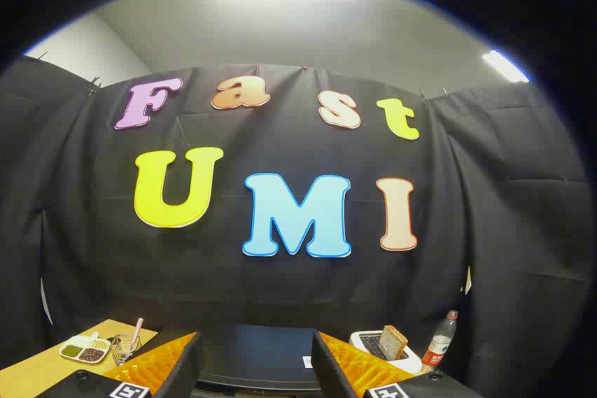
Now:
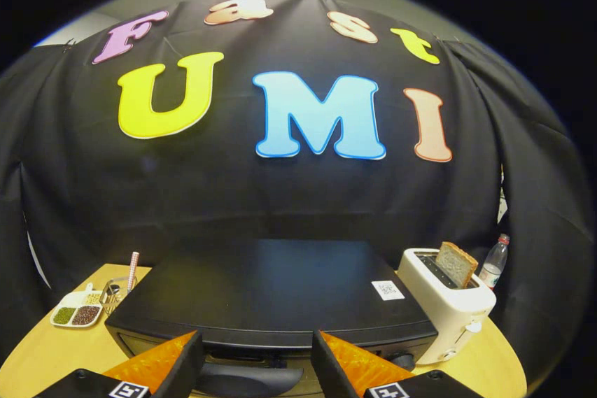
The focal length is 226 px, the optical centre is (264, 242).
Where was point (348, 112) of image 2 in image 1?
[321, 214]
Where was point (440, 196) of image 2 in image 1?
[405, 280]
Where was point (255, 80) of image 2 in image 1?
[247, 181]
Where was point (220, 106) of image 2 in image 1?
[217, 204]
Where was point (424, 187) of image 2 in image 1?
[387, 275]
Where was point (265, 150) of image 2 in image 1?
[250, 250]
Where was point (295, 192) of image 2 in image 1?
[271, 284]
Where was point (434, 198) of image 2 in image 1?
[399, 282]
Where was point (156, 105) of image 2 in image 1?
[166, 196]
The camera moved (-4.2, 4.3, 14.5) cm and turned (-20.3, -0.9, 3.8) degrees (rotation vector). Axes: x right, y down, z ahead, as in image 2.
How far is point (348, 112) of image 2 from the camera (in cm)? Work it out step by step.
In image 1: (321, 214)
Lens distortion: too large to triangulate
Depth by eye ≈ 44.9 cm
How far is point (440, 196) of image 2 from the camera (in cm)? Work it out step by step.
In image 1: (405, 280)
Lens distortion: too large to triangulate
Depth by eye ≈ 53.3 cm
